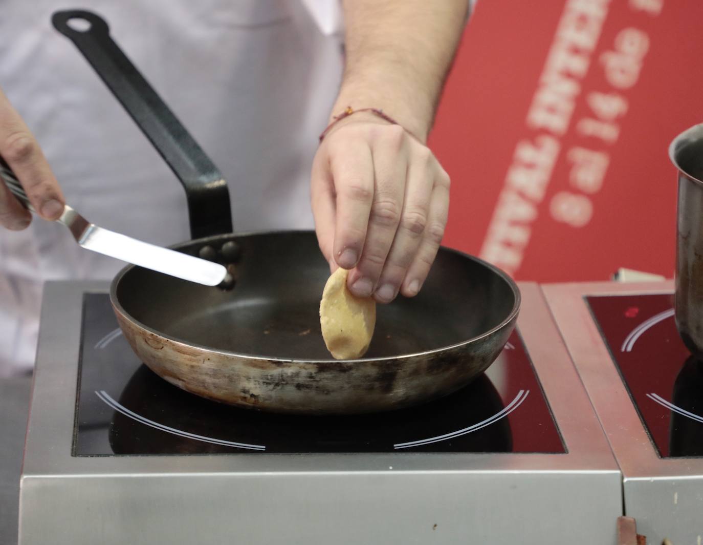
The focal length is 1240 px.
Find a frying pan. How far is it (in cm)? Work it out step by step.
Location: (285, 295)
Edges: (52, 20), (446, 394)
Size in pixels = √((446 - 52)² + (394 - 20)²) = 543 px
Physical size ≈ 36.6 cm
Distance from the camera = focal length × physical size / size in pixels = 1240 × 36.6 / 543 = 83.6 cm
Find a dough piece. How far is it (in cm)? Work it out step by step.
Location: (346, 319)
Edges: (336, 270), (353, 358)
Size in pixels = √((353 - 336)² + (358 - 270)²) = 90 px
Physical size ≈ 5.5 cm
Distance from the camera = focal length × physical size / size in pixels = 1240 × 5.5 / 90 = 75.8 cm
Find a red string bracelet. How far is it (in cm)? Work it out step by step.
Location: (353, 111)
Edges: (332, 118), (419, 139)
Size in pixels = √((419 - 332)² + (139 - 118)²) = 89 px
Physical size ≈ 6.2 cm
Distance from the camera = focal length × physical size / size in pixels = 1240 × 6.2 / 89 = 86.4 cm
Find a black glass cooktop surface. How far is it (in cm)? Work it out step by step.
Location: (238, 431)
Edges: (77, 403), (554, 424)
Size in pixels = √((554 - 77)² + (424 - 403)²) = 477 px
Physical size ≈ 28.4 cm
Distance from the camera = focal length × physical size / size in pixels = 1240 × 28.4 / 477 = 73.8 cm
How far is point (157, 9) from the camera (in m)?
1.006
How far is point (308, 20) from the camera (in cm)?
107.2
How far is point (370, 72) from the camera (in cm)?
92.2
